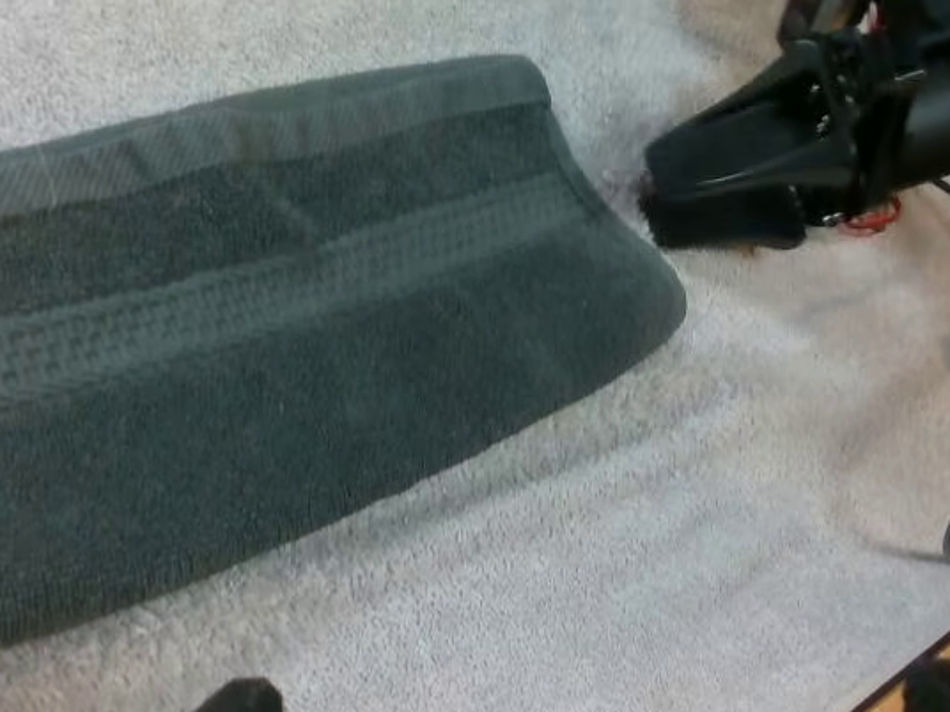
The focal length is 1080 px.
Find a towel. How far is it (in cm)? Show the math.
Location: (261, 339)
Endpoints: (228, 98), (334, 521)
Size in the image = sqrt((334 - 228)^2 + (521 - 98)^2) = 436 px
Physical size ≈ 14.9 cm
Distance from the camera = focal length * physical size / size in the image = 1080 * 14.9 / 436 = 36.9 cm
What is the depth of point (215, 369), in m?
0.343
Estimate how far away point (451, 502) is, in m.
0.379
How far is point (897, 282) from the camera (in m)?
0.563
